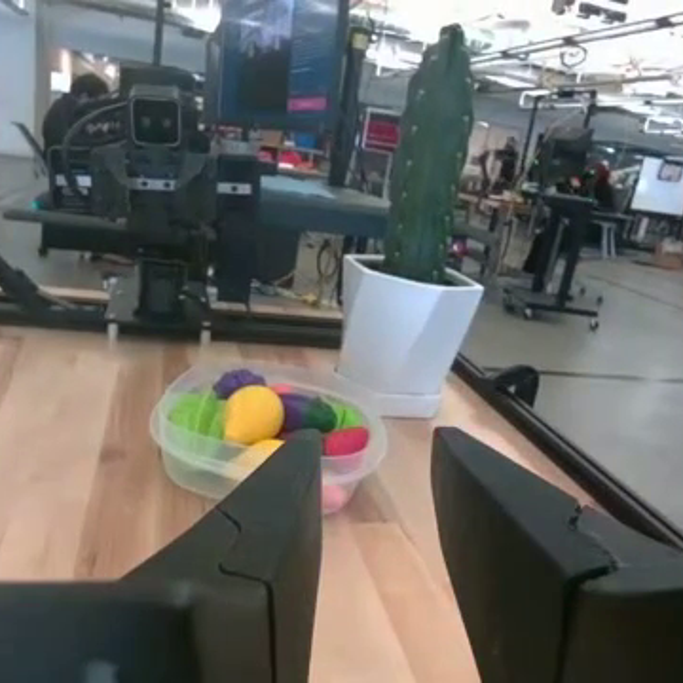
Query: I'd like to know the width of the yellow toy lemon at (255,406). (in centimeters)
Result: My estimate is 4.2 cm.
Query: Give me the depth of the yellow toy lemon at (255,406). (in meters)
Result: I'd say 0.440 m.
